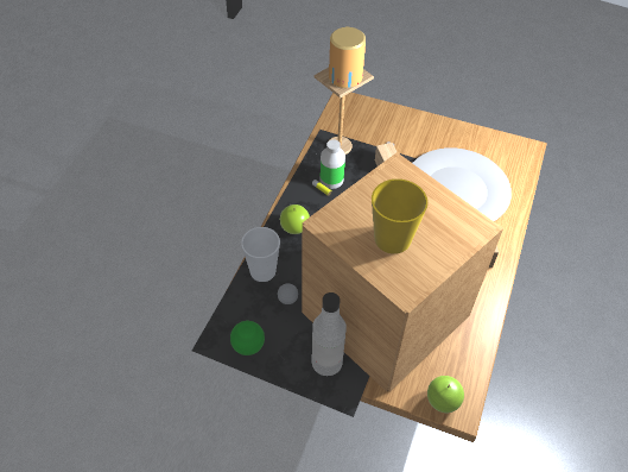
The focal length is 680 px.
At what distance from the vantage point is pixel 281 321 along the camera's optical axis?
1.392m

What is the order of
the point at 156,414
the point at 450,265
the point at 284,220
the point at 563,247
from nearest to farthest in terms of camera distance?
1. the point at 450,265
2. the point at 284,220
3. the point at 156,414
4. the point at 563,247

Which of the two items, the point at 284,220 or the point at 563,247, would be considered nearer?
the point at 284,220

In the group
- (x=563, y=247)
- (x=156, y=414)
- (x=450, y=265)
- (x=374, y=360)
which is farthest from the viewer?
(x=563, y=247)

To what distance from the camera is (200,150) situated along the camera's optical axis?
2571 millimetres

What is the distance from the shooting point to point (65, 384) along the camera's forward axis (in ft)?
6.583

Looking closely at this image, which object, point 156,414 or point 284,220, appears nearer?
point 284,220

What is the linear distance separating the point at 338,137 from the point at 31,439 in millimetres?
1199

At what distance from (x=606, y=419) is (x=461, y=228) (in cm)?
112.5

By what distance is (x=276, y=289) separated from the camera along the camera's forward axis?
1437mm

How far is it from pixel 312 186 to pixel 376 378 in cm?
50.5

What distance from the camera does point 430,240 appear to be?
115.2 centimetres

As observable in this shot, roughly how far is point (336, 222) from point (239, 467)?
38.91 inches

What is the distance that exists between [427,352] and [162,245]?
4.047 feet

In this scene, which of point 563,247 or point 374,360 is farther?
point 563,247

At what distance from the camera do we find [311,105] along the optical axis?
272.6 centimetres

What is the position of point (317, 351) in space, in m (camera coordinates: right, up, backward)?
(0.006, -0.210, -1.258)

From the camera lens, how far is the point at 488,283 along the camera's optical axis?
145.5cm

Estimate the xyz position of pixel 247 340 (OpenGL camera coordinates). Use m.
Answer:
(-0.126, -0.198, -1.298)

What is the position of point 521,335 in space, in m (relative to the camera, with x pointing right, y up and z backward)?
(0.638, -0.306, -2.127)

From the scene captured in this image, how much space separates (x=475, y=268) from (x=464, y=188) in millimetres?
445

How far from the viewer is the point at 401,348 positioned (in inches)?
46.17

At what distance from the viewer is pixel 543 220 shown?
2.395 metres
